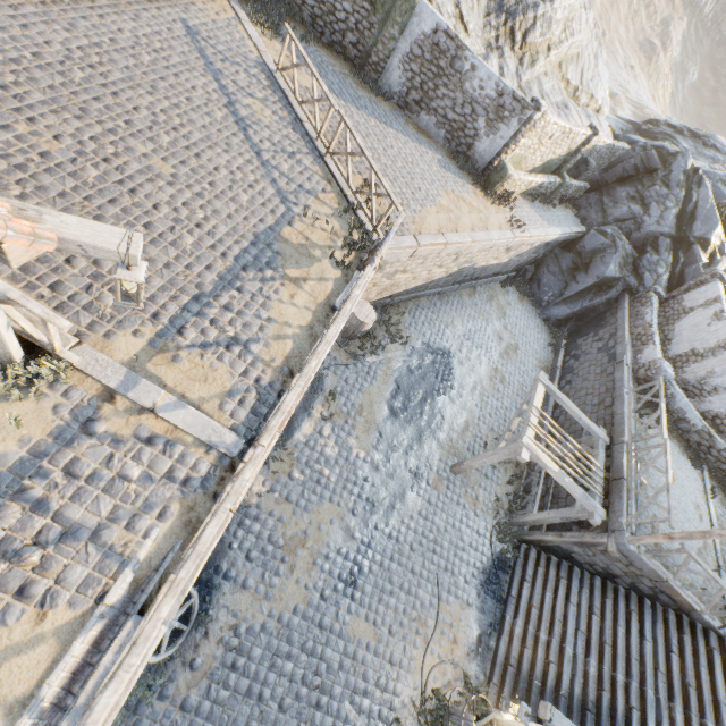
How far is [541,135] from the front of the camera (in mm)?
15266

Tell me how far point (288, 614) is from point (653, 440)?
13.3 metres

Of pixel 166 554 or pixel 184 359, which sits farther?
pixel 184 359

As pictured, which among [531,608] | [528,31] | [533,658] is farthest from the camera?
[528,31]

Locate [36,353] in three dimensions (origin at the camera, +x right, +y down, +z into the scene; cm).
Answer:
(-456, -13, 508)

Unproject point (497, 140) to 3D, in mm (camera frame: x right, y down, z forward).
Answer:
(5410, -8971, 14609)

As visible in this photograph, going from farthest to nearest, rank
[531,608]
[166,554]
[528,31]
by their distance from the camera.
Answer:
[528,31] → [531,608] → [166,554]

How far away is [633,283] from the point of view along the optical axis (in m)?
18.4

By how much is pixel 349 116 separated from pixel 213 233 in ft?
27.0

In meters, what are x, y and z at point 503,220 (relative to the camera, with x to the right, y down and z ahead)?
(5.81, -5.90, 15.05)

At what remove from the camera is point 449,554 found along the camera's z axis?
10.6 meters

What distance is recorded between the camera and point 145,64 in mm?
8773

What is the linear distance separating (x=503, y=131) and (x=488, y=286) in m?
6.85

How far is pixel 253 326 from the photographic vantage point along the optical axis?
6.98 m

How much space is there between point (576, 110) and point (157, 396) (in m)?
25.4

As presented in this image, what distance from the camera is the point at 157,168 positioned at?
7539mm

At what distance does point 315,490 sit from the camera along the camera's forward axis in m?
9.52

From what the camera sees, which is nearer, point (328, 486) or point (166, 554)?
point (166, 554)

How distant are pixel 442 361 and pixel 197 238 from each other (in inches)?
388

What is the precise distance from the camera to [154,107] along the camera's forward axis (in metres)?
8.28

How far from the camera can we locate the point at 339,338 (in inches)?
482

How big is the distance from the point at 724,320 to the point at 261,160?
57.5 ft

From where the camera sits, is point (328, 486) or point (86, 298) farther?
point (328, 486)
